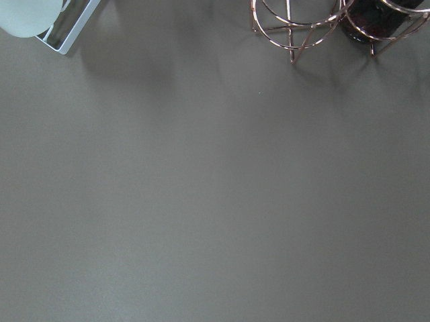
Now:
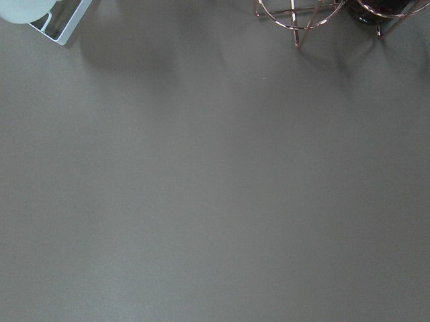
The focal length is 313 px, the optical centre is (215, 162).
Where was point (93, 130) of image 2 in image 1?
[92, 138]
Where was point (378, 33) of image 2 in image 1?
[372, 51]
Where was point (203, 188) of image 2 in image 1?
[198, 197]
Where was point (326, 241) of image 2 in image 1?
[316, 251]
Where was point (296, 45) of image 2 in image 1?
[292, 60]
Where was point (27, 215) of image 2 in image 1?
[27, 219]
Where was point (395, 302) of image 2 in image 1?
[380, 311]
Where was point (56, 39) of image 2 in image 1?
[57, 49]
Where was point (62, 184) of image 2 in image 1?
[62, 189]
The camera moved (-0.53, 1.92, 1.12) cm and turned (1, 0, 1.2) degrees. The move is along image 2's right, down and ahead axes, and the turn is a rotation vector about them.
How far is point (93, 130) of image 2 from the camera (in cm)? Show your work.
Match in image 1: (92, 138)
Lens distortion: small
Corrected for the turn = (92, 138) rotated by (-1, 0, -1.2) degrees = (92, 146)
Shift in y = 146 − 130 = 16 px
Pixels from centre = 146 − 162 = -16 px
Depth = (focal length × move down − pixels from centre × move ahead) / shift = (313 × 1.92 − (-16) × 1.12) / 16 = (600.96 − (-17.92)) / 16 = 618.88 / 16 = 38.7 cm
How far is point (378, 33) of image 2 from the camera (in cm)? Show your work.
Match in image 1: (372, 51)
Lens distortion: small
Corrected for the turn = (372, 51) rotated by (-1, 0, -1.2) degrees = (369, 54)
Shift in y = 54 − 33 = 21 px
Pixels from centre = 54 − 162 = -108 px
Depth = (focal length × move down − pixels from centre × move ahead) / shift = (313 × 1.92 − (-108) × 1.12) / 21 = (600.96 − (-120.96)) / 21 = 721.92 / 21 = 34.4 cm
